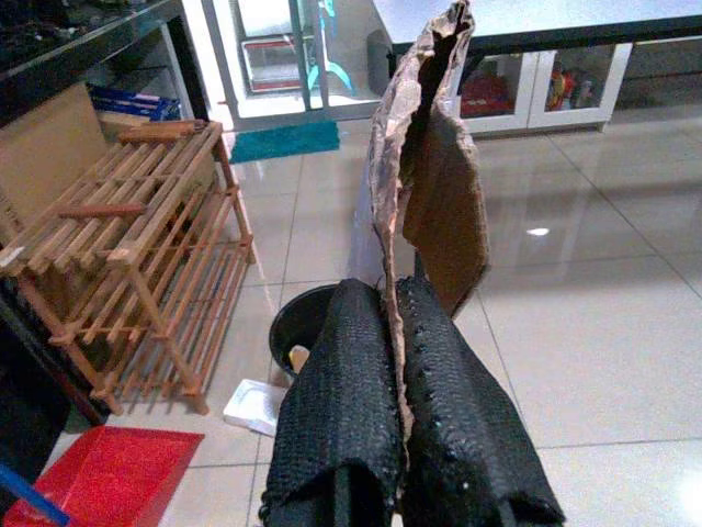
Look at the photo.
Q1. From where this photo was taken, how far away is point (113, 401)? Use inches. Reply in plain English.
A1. From the lens, point (113, 401) is about 38.4 in away.

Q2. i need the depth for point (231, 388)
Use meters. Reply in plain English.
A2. Measured from the camera, point (231, 388) is 1.048 m away.

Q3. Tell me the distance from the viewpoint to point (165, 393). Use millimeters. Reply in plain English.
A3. The depth of point (165, 393) is 1026 mm.

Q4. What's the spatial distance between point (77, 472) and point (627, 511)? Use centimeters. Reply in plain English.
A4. Point (77, 472) and point (627, 511) are 103.7 cm apart.

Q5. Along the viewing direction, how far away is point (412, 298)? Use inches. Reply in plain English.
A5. Point (412, 298) is at a depth of 2.9 in.

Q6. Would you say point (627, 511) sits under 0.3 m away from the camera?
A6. No

